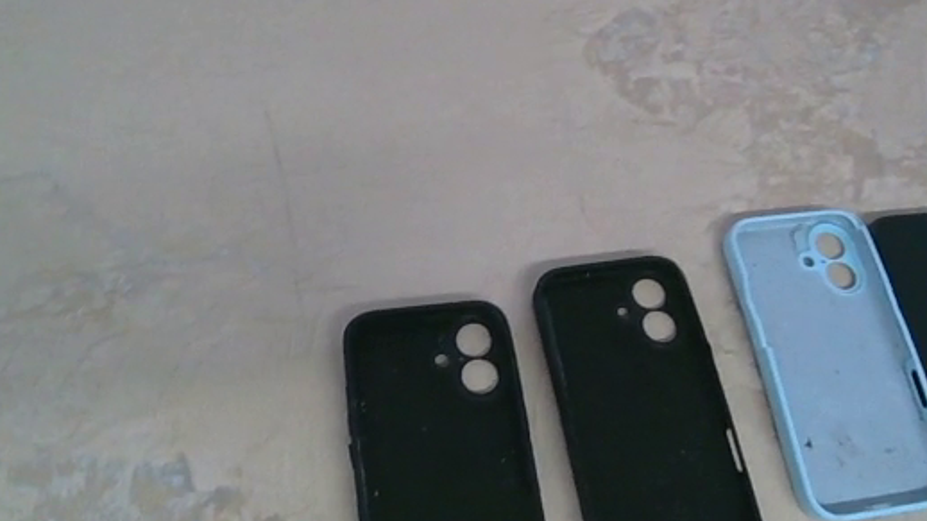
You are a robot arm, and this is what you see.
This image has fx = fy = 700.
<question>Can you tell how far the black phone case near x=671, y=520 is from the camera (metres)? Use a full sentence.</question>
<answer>The camera sees the black phone case near x=671, y=520 at a depth of 0.302 m.</answer>
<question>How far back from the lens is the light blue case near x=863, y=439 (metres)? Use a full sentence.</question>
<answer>From where the picture was taken, the light blue case near x=863, y=439 is about 0.324 m away.</answer>
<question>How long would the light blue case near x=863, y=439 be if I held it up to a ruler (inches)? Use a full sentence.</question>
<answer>Based on the photo, the length of the light blue case near x=863, y=439 is estimated at 6.0 in.</answer>
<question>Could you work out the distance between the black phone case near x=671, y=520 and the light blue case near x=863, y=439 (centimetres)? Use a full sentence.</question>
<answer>The vector from the black phone case near x=671, y=520 to the light blue case near x=863, y=439 has a length of 10.4 cm.</answer>
